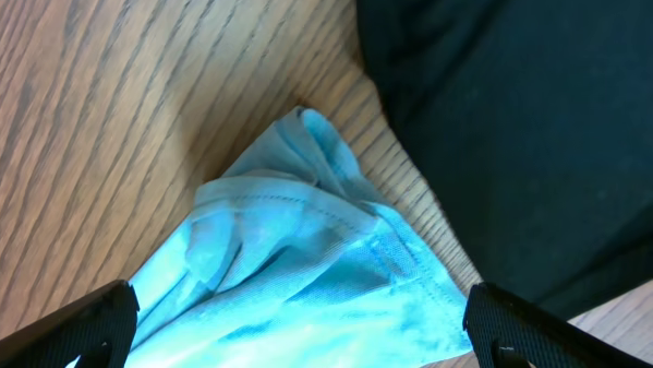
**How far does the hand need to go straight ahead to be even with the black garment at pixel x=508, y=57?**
~10.2 cm

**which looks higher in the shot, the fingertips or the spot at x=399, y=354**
the fingertips

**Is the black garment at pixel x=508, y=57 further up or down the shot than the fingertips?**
up

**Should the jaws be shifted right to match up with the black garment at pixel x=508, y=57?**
yes

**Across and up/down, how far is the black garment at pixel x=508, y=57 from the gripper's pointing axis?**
right: 9.7 cm, up: 5.1 cm

